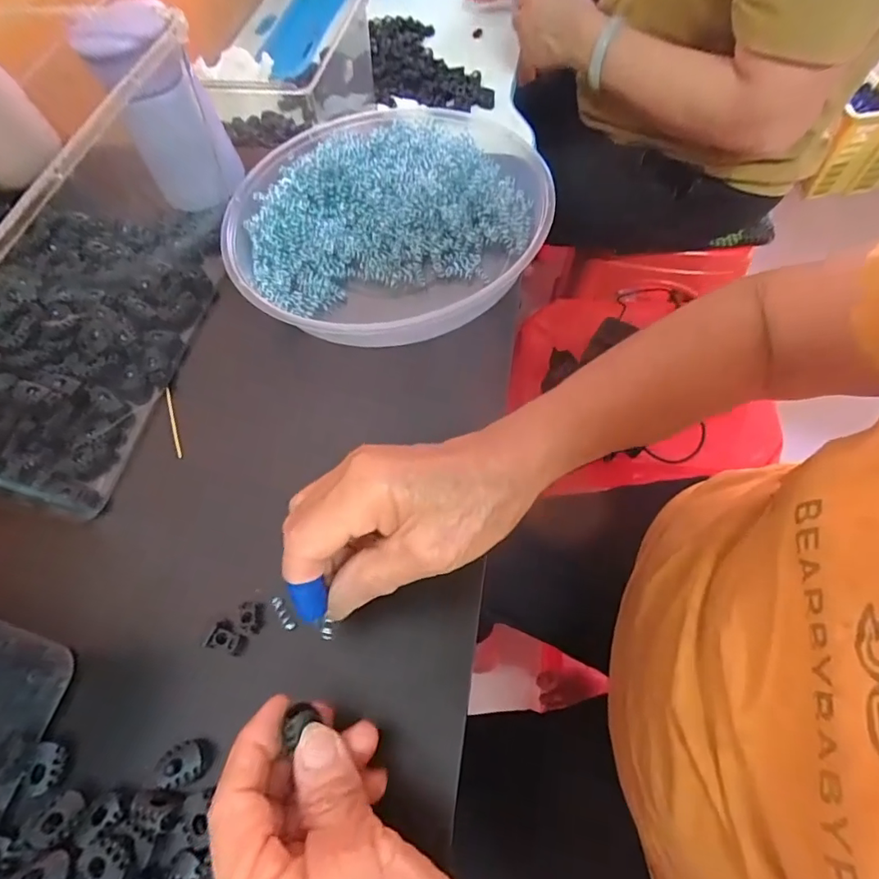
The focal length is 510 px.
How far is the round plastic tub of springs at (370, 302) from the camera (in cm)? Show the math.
Endpoints: (221, 227), (549, 227)
Actual span ≈ 25.1 cm
Span in the image = 549 - 221 = 328 px
Depth = focal length * actual span / span in the image = 510 * 25.1 / 328 = 39.0 cm
